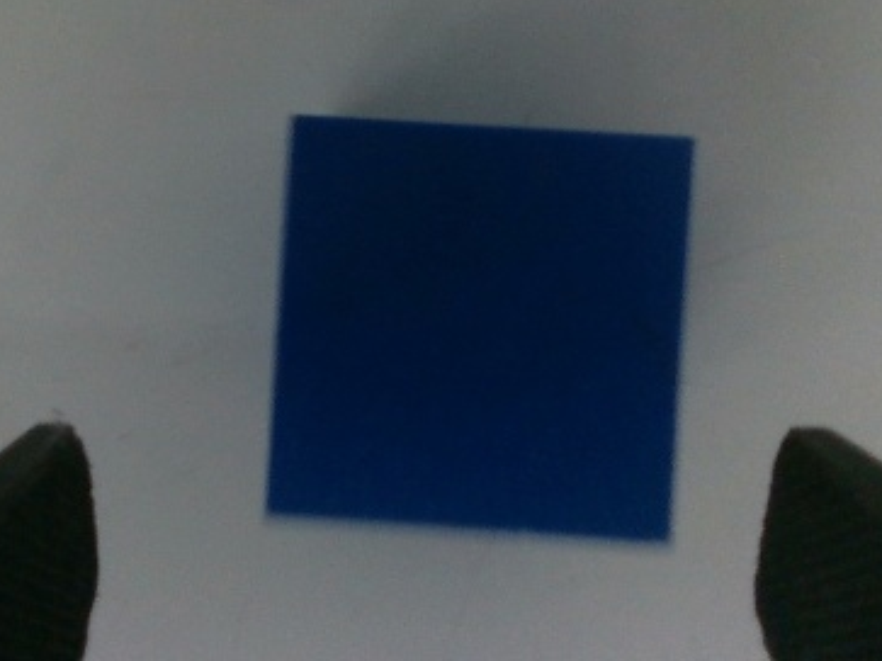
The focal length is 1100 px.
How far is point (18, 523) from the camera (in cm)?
9.8
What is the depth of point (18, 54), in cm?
18.5
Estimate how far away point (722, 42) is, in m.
0.18
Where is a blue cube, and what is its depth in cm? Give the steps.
Location: (479, 326)
Endpoints: (279, 316), (681, 341)
Size in pixels = √((681 − 279)² + (341 − 316)²) = 403 px
Real size ≈ 5.1 cm
Depth = focal length × real size / size in pixels = 1100 × 5.1 / 403 = 13.9 cm
